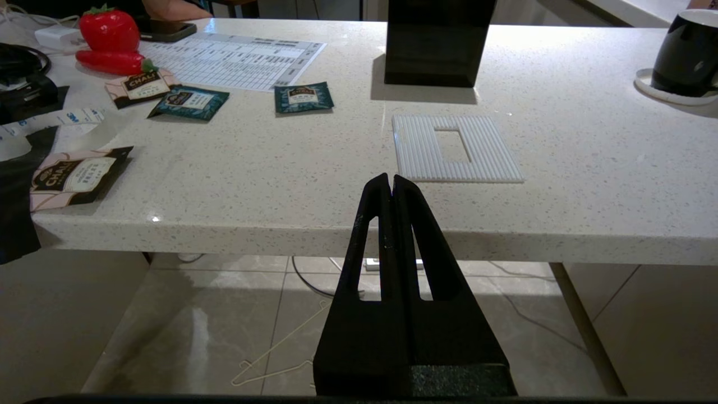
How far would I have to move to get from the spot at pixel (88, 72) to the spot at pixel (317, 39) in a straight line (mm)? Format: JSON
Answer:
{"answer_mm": 380}
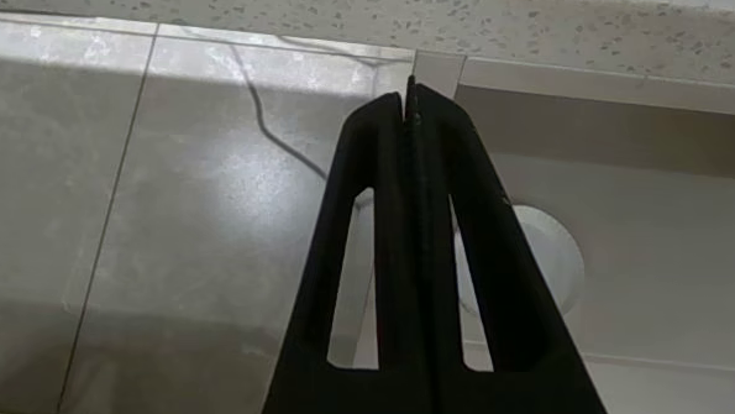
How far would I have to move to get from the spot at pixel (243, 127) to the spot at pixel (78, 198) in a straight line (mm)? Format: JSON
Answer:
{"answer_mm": 266}
